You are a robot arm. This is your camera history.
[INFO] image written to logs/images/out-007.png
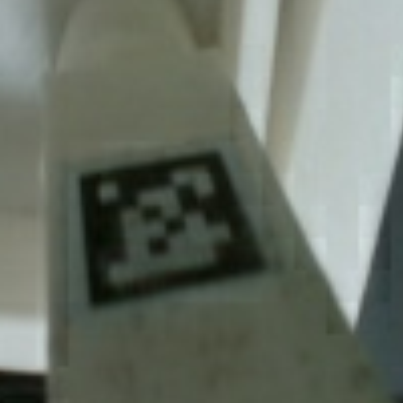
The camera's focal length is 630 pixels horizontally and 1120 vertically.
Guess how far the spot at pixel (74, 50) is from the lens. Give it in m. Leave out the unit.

0.117

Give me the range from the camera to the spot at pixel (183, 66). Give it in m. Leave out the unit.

0.102

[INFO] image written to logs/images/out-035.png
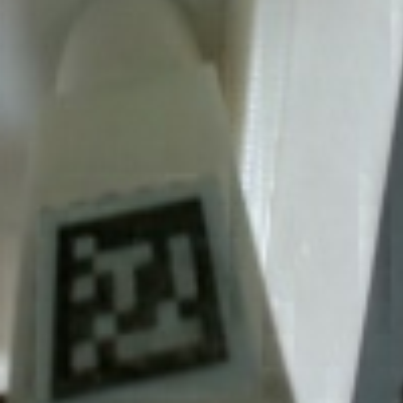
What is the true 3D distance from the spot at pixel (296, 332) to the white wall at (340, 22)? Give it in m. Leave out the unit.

0.035

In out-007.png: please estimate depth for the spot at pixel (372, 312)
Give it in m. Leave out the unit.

0.165

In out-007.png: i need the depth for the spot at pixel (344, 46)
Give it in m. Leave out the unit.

0.114

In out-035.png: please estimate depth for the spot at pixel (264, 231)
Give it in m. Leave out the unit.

0.116

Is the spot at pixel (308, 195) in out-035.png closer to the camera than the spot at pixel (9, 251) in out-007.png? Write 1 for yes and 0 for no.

1

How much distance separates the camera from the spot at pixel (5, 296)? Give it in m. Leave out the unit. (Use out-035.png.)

0.132

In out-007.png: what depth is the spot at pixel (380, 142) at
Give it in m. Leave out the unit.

0.119

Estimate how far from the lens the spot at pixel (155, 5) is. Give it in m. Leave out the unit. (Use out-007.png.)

0.122

